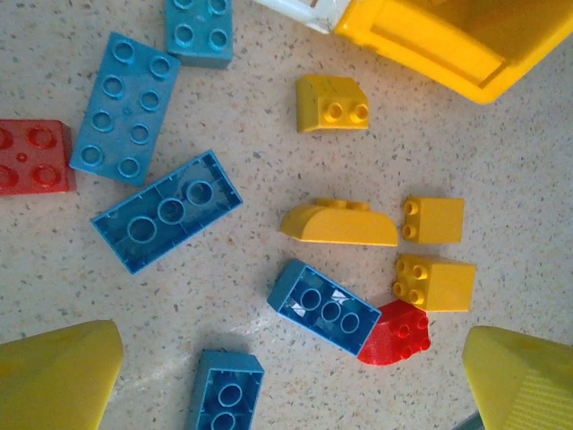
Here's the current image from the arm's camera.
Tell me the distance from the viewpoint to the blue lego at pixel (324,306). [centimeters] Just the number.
20.2
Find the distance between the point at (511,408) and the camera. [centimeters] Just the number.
7.4
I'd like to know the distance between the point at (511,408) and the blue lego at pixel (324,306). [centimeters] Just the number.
13.1
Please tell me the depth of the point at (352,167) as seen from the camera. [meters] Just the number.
0.226
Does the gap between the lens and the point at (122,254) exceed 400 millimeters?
no
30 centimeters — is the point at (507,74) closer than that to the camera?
yes
